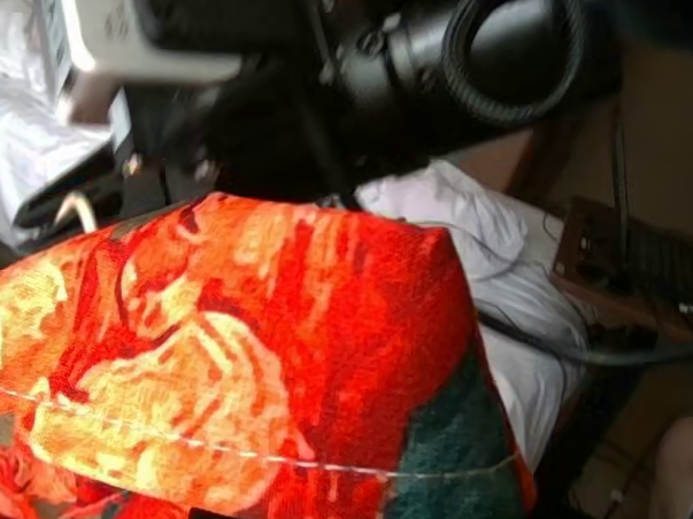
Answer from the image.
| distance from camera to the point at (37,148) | 1.40 meters |
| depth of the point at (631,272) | 1.14 meters |
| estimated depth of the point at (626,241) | 1.23 meters |
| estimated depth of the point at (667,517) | 1.31 meters |
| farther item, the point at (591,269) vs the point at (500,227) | The point at (500,227) |
